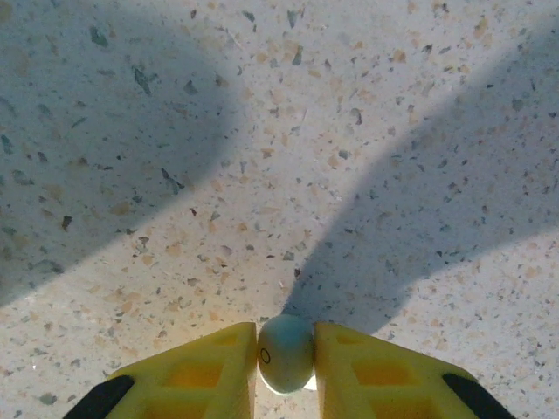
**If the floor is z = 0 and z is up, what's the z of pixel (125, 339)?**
0.0 centimeters.

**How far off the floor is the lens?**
8.7 centimeters.

